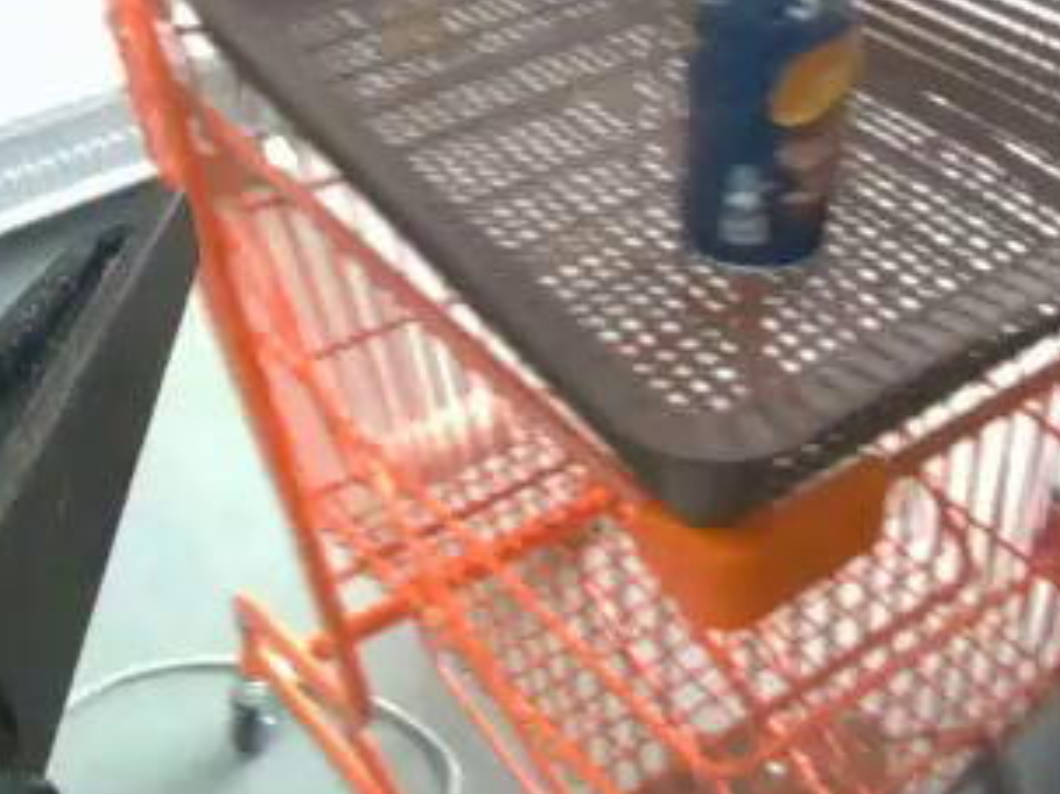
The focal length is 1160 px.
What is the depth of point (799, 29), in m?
0.42
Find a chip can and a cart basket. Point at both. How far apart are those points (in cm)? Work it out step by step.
Chip can: pixel (781, 12), depth: about 41.5 cm
Cart basket: pixel (411, 47), depth: about 64.6 cm
Gap across the image: about 16.6 cm
Depth gap = 64.6 - 41.5 = 23.1 cm
Distance = sqrt(gap across the image^2 + depth gap^2) = sqrt(16.6^2 + 23.1^2) = 28.4 cm
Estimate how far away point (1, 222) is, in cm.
161.7
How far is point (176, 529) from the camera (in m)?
1.29
